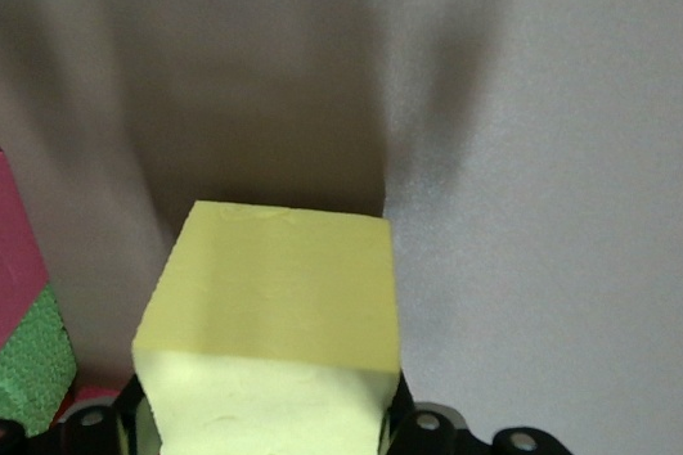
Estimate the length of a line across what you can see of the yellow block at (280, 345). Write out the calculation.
Physical span ≈ 6.1 cm
Edge pixels: (138, 332), (398, 357)
Span in the image = √((398 - 138)² + (357 - 332)²) = 261 px
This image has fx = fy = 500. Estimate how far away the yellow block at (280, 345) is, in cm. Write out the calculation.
Distance from the camera = focal length · physical span / span in the image = 500 · 6.1 / 261 = 11.7 cm
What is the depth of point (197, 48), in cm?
14.0
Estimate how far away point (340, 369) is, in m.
0.11
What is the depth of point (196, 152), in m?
0.16
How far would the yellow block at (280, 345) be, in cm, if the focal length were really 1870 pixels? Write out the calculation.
Distance from the camera = focal length · physical span / span in the image = 1870 · 6.1 / 261 = 43.7 cm
